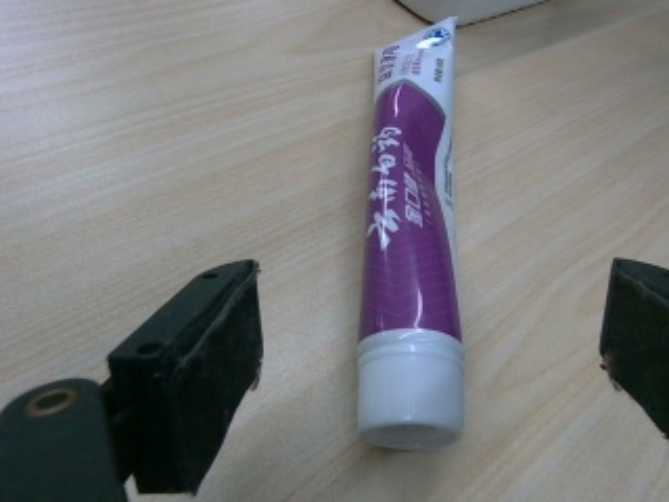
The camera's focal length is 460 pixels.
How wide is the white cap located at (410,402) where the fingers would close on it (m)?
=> about 0.026 m
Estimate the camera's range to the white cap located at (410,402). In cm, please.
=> about 10.9 cm
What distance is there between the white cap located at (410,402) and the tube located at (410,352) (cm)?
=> about 1.2 cm
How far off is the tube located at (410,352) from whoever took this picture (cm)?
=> about 11.5 cm
